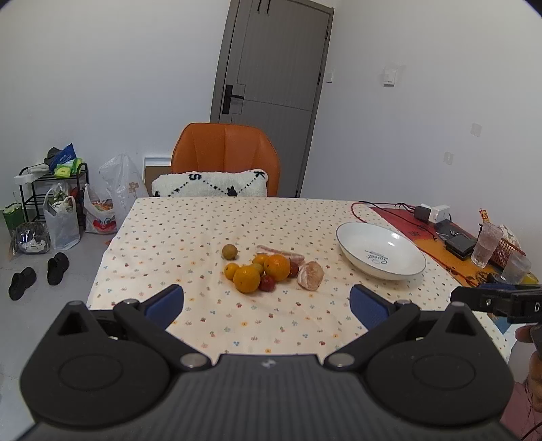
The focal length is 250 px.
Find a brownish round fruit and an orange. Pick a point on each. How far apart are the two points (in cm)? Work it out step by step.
Brownish round fruit: pixel (268, 282), depth: about 36.9 cm
Orange: pixel (277, 265), depth: about 38.5 cm
Difference across the image: about 2.7 cm
Depth difference = 38.5 - 36.9 = 1.6 cm
Total distance = sqrt(difference across the image^2 + depth difference^2) = sqrt(2.7^2 + 1.6^2) = 3.1 cm
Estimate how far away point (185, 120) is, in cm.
175.5
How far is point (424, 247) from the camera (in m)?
0.615
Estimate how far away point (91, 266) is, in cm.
134.8
